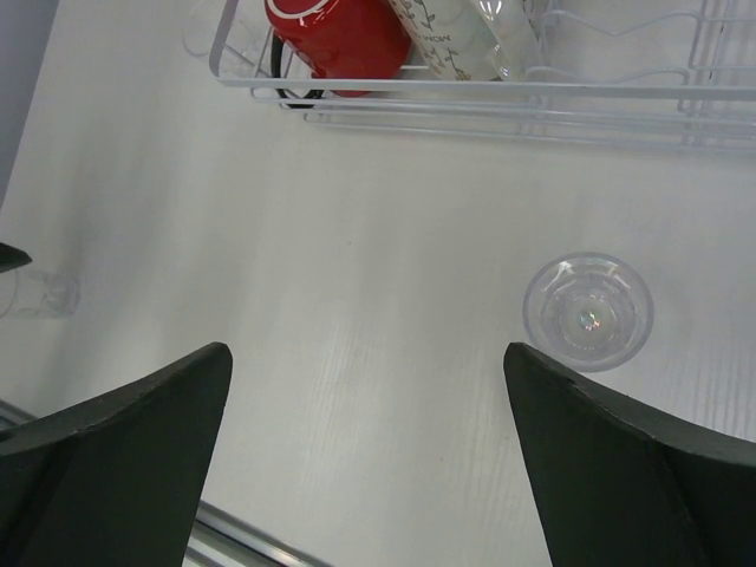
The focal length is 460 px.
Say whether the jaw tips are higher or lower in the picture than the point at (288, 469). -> Higher.
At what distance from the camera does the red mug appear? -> 32.8 cm.
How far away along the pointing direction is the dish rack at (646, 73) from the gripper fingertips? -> 22.8 cm.
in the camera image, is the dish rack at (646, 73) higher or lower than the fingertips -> Higher.
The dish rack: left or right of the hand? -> Right.
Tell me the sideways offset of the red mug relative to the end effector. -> Left: 1.9 cm.
